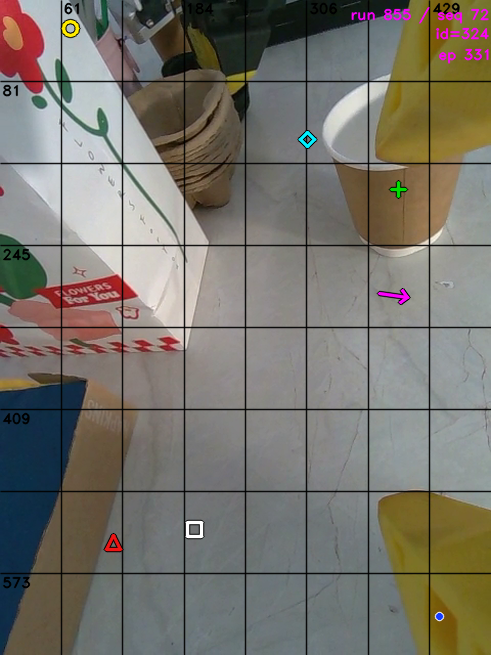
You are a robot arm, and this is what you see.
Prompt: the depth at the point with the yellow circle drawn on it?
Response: From where the picture was taken, the point with the yellow circle drawn on it is about 21.0 centimeters away.

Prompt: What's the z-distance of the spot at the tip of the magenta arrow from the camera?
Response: From the lens, the spot at the tip of the magenta arrow is about 27.5 centimeters away.

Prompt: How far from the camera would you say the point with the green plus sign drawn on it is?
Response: Relative to the camera, the point with the green plus sign drawn on it sits at a depth of 23.2 centimeters.

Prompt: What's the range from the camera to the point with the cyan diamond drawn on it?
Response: The photo places the point with the cyan diamond drawn on it at a depth of 39.9 centimeters.

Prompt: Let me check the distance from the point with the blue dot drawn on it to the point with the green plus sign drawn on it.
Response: The point with the blue dot drawn on it and the point with the green plus sign drawn on it sit about 21.6 centimeters from each other.

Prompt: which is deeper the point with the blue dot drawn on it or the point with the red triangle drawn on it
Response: In terms of distance to the camera, between the point with the blue dot drawn on it and the point with the red triangle drawn on it the larger belongs to the point with the red triangle drawn on it.

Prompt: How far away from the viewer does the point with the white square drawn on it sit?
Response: The z-distance from the camera to the point with the white square drawn on it is 24.3 centimeters.

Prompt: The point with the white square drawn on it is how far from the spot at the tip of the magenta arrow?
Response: As the crow flies, the spot at the tip of the magenta arrow to the point with the white square drawn on it is 20.5 centimeters.

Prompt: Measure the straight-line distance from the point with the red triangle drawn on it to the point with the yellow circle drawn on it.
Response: The Euclidean distance from the point with the red triangle drawn on it to the point with the yellow circle drawn on it measures 29.9 centimeters.

